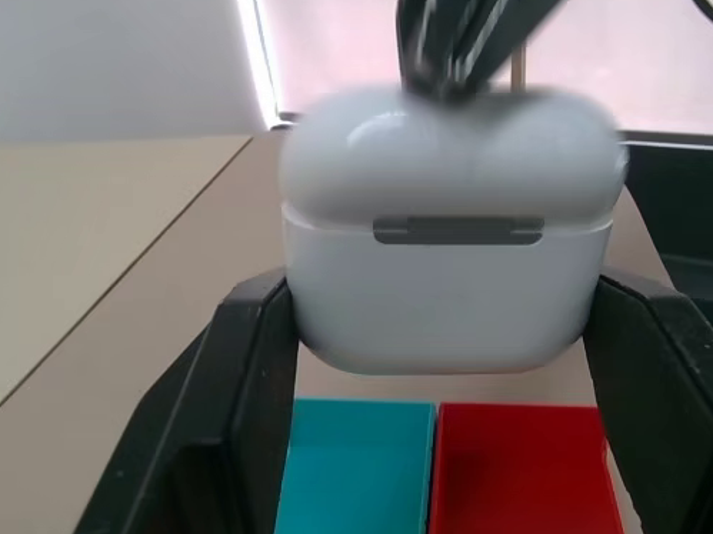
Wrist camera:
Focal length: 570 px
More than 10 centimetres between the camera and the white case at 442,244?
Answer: nope
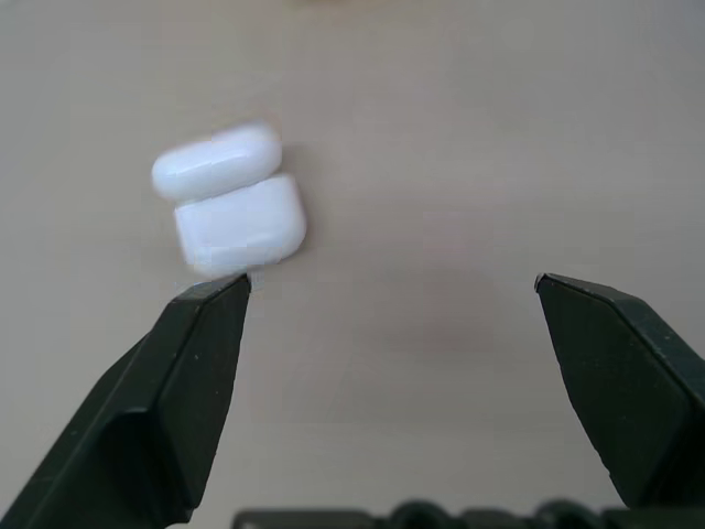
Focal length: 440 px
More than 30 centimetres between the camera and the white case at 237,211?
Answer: nope
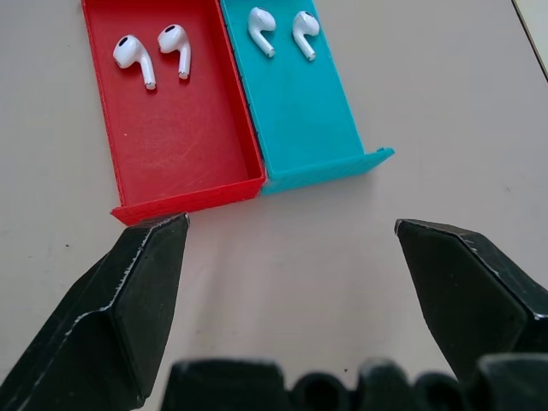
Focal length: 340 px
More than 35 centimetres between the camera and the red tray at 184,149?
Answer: nope
